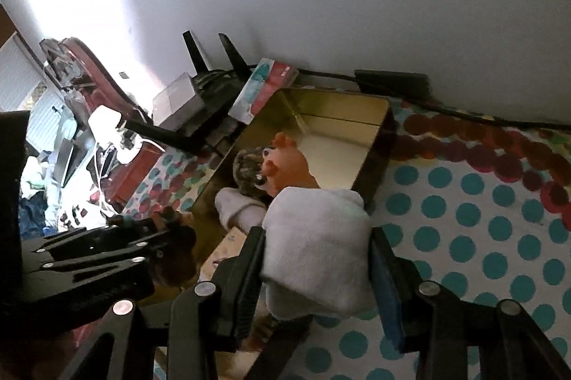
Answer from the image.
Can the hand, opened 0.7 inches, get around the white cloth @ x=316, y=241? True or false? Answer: false
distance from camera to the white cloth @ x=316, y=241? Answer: about 4 inches
